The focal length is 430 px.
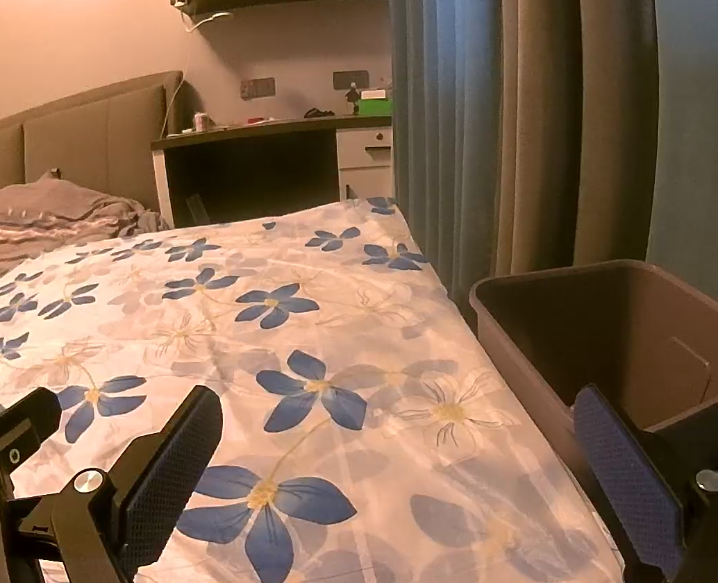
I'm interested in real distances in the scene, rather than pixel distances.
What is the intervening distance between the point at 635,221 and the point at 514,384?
11.04 inches

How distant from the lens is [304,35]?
70.80 inches

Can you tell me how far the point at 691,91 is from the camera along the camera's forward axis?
28.2 cm

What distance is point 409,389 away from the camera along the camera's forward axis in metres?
0.32

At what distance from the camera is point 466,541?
191 mm

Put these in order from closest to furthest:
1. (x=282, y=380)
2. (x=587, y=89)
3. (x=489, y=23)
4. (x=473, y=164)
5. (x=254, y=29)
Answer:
(x=282, y=380), (x=587, y=89), (x=489, y=23), (x=473, y=164), (x=254, y=29)

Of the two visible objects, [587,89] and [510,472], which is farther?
[587,89]

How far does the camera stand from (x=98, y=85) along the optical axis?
1.73 metres

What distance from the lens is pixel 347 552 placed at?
0.19m

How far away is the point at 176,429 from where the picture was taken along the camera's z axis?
90 mm

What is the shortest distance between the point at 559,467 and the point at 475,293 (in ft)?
0.62

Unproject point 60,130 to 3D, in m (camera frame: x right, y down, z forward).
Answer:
(-1.493, -0.758, 1.627)

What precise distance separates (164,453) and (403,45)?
1364 mm

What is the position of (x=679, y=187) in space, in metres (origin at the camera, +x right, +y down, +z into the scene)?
(0.321, -0.103, 0.336)

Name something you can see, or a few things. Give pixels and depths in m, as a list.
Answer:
- brown plastic bin [641, 334]: 0.411 m

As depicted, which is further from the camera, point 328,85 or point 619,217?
point 328,85

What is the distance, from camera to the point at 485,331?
1.112ft

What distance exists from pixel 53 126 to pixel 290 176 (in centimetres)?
131.3
